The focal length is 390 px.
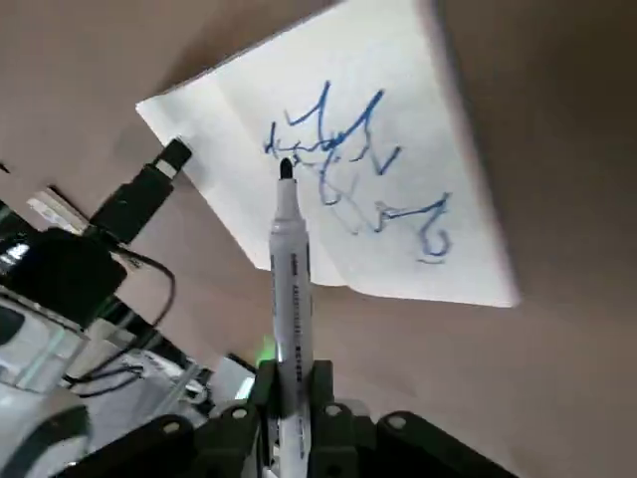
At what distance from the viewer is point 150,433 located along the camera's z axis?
0.099m

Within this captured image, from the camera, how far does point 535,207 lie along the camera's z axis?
200 millimetres

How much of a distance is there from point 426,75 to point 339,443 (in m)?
0.159

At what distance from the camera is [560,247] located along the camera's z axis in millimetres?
209

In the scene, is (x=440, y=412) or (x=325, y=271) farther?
(x=440, y=412)

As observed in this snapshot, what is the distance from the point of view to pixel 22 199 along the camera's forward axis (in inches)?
40.28

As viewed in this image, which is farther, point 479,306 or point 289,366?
point 479,306

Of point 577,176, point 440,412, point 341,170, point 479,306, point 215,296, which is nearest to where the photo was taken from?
point 577,176

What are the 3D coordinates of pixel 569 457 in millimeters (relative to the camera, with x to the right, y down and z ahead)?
(247, 214, 378)

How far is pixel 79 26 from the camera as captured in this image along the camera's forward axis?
1.018 ft

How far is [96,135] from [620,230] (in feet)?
1.643

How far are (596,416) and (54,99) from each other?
622 mm

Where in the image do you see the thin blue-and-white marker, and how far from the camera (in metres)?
(288,269), 0.135 metres

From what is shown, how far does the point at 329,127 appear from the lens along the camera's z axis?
0.760ft

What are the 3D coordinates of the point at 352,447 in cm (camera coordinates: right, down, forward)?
(0.7, 4.6, 8.6)

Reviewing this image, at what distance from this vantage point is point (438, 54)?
170mm

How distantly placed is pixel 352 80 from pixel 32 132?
0.592 metres

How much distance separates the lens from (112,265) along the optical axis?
32.3 cm
